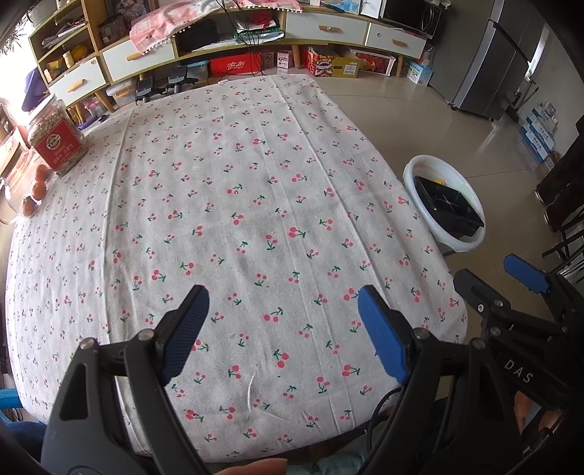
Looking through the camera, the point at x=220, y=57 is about 0.877 m away.
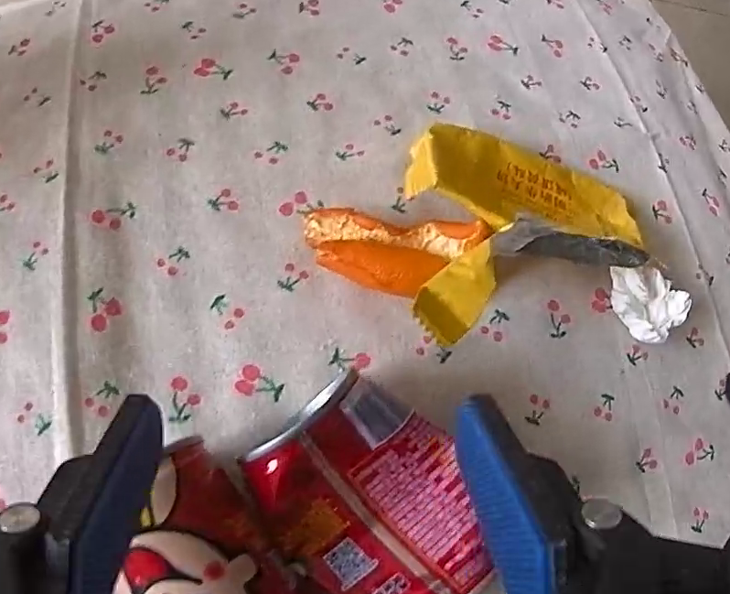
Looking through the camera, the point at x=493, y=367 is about 0.218 m away.
